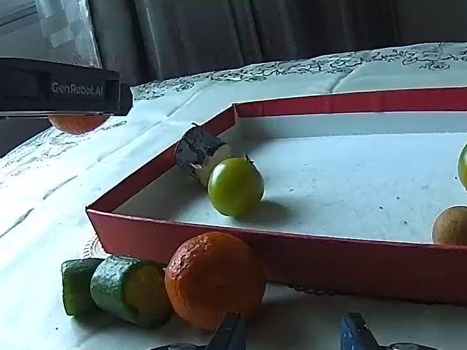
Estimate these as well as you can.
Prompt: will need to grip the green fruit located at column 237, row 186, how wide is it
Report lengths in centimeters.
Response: About 3.4 centimeters.

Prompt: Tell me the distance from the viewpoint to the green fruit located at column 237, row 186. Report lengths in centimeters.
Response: About 29.3 centimeters.

